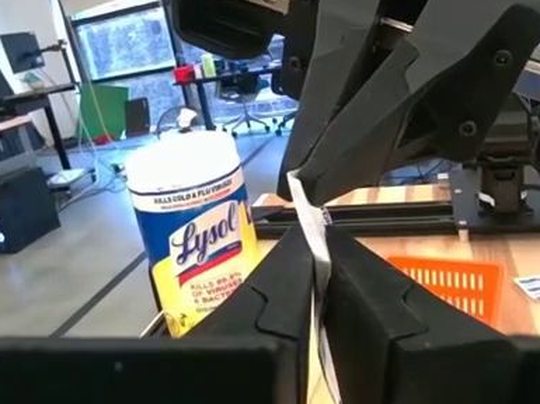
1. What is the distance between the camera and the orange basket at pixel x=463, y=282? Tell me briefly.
437 mm, roughly.
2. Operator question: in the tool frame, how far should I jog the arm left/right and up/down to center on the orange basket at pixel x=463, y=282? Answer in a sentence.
The gripper should go 171 mm right and 196 mm down.
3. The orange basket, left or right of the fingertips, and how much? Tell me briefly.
Looks like 171 mm right.
